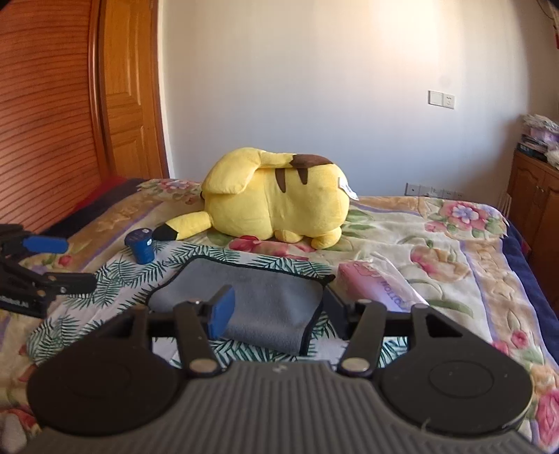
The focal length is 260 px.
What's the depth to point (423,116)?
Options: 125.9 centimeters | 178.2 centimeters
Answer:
125.9 centimeters
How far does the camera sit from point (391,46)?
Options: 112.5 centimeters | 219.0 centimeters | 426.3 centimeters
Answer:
112.5 centimeters
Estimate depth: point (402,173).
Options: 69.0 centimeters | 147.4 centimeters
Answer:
147.4 centimeters
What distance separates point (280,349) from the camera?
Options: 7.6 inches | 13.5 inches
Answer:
13.5 inches
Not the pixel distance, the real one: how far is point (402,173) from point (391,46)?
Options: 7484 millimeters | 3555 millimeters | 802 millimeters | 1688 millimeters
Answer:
802 millimeters
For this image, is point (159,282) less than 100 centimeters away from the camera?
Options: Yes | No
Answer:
Yes
